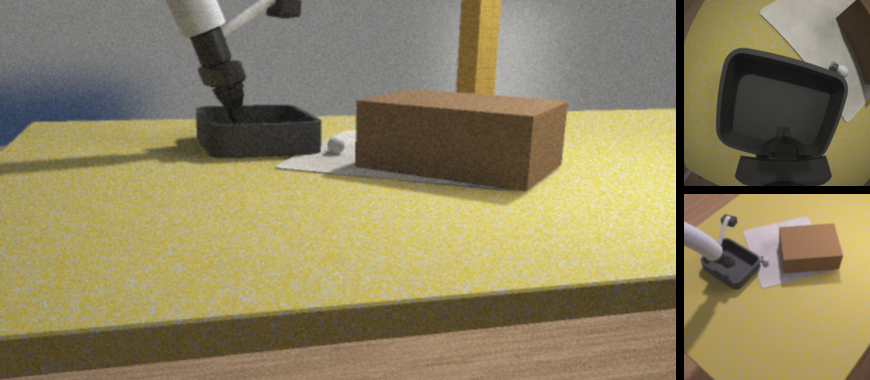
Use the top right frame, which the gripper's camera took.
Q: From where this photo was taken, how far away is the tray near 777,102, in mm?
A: 171 mm
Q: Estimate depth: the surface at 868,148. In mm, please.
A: 202 mm
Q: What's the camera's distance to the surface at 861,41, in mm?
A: 127 mm
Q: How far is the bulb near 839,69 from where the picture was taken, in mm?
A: 150 mm
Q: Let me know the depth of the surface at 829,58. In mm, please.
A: 165 mm
